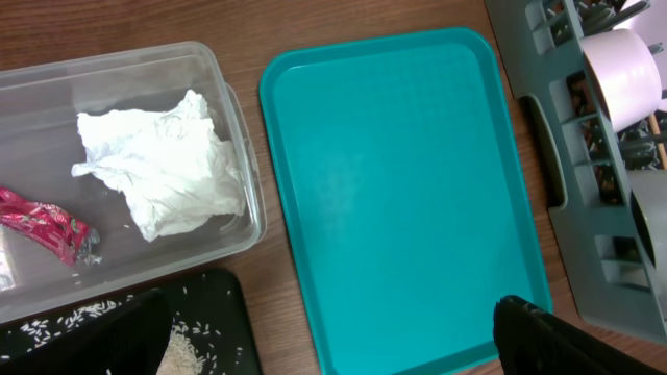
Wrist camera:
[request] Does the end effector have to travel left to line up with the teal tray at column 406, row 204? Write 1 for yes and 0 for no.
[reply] 0
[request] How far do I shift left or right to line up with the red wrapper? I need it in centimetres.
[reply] 28.3 cm left
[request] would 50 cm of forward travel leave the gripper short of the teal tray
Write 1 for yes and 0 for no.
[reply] 0
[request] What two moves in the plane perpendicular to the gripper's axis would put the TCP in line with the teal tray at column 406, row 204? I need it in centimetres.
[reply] 8.9 cm right, then 12.9 cm down
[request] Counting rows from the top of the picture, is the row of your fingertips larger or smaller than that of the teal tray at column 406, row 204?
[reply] larger
